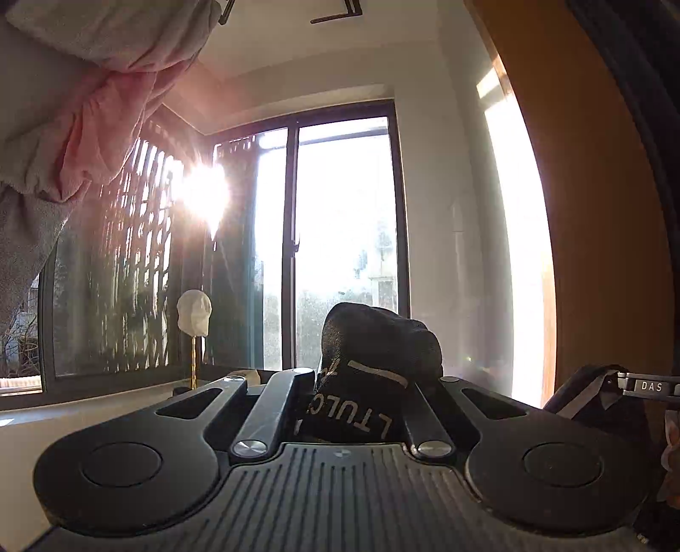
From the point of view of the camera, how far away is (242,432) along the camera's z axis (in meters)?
0.065

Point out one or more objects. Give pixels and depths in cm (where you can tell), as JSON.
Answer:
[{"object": "gold stand", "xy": [193, 361], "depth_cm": 119.3}, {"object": "large dark-framed window", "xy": [344, 238]}, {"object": "orange-brown panel", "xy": [595, 212], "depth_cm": 39.9}, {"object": "black garment", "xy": [366, 365], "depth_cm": 9.1}]

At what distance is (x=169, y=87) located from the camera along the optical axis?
0.613 m

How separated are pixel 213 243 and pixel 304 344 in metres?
0.658

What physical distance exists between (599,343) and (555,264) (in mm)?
154

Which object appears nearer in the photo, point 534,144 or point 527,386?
point 534,144

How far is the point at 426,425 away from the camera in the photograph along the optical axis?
69 millimetres

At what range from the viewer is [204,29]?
0.610 metres

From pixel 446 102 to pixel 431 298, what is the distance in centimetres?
79.8

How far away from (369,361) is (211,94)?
1.745 meters

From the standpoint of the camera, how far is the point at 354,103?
4.347 feet

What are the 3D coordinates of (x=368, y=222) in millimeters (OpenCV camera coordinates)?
(96, -245, 1259)

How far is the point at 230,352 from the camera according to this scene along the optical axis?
1308 mm

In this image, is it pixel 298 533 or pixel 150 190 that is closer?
pixel 298 533

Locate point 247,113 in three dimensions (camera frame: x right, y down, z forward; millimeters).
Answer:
(-482, -844, 1361)

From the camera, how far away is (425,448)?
0.060 metres

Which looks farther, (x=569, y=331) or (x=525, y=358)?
(x=525, y=358)

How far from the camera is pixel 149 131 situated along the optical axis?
3.780 ft
